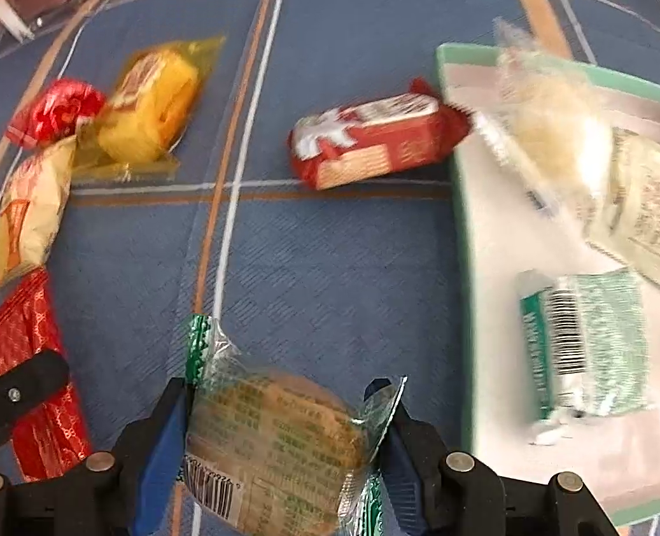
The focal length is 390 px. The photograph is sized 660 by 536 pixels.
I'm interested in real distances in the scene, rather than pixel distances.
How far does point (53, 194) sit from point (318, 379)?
19.3 cm

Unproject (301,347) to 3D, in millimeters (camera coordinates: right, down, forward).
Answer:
(-13, 37, 177)

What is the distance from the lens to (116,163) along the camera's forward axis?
0.213 meters

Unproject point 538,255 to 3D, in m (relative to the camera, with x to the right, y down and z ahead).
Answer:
(0.108, -0.007, 0.180)

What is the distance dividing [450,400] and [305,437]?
10.0cm

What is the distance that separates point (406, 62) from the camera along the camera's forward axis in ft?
0.752

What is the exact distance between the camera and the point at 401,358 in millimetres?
172

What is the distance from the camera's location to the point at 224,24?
0.856 ft

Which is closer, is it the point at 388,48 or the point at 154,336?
the point at 154,336

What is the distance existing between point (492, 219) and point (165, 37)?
0.938ft

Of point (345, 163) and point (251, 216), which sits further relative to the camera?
point (251, 216)

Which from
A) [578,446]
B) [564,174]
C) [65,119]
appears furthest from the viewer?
[65,119]

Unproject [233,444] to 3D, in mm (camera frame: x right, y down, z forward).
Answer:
(-23, 45, 89)

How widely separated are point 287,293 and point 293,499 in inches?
4.51

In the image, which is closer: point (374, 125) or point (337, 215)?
point (374, 125)

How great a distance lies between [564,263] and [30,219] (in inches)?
12.04

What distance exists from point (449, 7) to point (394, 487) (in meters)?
0.314

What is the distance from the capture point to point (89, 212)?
0.707 ft

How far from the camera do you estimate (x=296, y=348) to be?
17.7 centimetres

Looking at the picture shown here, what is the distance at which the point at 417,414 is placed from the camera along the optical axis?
16.3cm

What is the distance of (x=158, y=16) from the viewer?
0.279 meters

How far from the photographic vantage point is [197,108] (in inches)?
9.21

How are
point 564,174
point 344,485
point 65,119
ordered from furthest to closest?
point 65,119 → point 564,174 → point 344,485
